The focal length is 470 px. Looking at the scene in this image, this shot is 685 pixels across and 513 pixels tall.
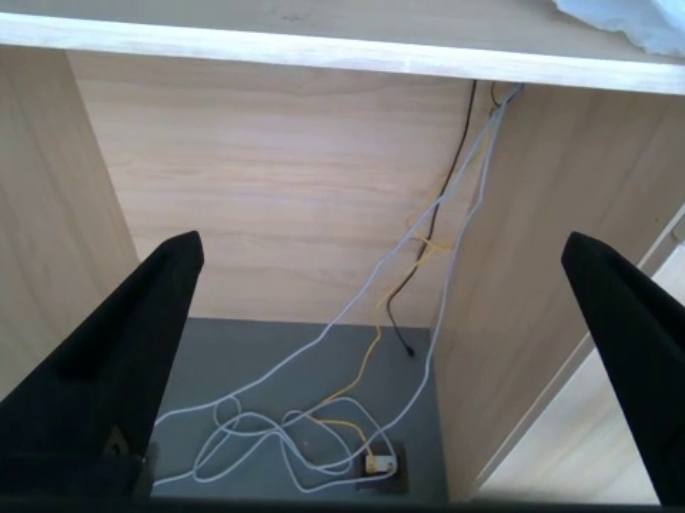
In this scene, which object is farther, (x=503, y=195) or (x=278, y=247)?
(x=278, y=247)

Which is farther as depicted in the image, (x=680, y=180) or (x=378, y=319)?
(x=378, y=319)

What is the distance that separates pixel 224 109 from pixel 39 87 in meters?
0.282

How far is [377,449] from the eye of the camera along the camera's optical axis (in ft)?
3.591

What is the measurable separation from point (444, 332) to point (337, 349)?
286 millimetres

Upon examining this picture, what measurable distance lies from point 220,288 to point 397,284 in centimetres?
44.6

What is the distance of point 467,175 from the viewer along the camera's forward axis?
3.080 ft

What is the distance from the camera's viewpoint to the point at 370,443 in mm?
1100

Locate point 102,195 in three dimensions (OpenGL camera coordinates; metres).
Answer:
(-0.466, 0.118, -0.952)

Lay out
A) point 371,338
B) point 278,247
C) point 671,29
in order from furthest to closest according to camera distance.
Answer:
point 371,338 > point 278,247 > point 671,29

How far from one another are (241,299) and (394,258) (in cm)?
42.0

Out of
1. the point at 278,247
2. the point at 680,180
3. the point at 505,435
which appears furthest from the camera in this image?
the point at 278,247

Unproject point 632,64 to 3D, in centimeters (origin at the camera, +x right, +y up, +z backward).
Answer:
(17.1, 11.3, -27.9)

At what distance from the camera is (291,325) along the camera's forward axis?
1.292 m

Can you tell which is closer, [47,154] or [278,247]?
[47,154]

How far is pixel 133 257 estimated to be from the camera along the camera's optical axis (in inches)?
43.69

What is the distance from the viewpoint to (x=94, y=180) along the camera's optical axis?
0.925 metres

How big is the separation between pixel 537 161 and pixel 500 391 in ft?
1.228

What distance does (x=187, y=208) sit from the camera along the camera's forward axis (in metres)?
1.041

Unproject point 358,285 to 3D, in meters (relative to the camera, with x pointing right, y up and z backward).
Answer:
(0.047, -0.075, -1.200)

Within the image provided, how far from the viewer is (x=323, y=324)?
1301 millimetres

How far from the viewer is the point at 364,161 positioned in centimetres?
94.5

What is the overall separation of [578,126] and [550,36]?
1.085 feet
